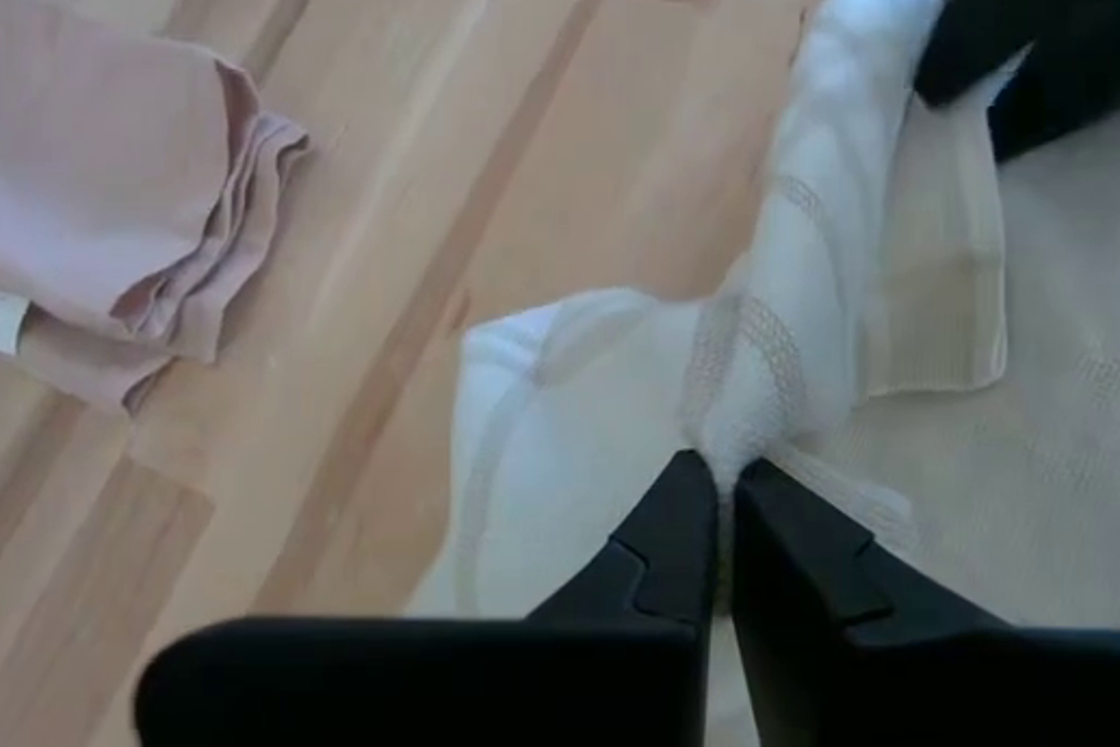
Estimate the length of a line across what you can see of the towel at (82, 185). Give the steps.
Physical size ≈ 13.2 cm
Endpoints: (28, 371), (127, 34)
Apparent size = √((127 − 28)² + (371 − 34)²) = 351 px
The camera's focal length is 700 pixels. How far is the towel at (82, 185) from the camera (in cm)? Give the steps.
Distance from the camera = focal length × physical size / apparent size = 700 × 13.2 / 351 = 26.3 cm
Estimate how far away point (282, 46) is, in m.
0.286
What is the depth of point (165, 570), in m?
0.237
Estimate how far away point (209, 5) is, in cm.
29.5
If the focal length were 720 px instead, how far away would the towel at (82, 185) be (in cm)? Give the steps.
Distance from the camera = focal length × physical size / apparent size = 720 × 13.2 / 351 = 27.1 cm
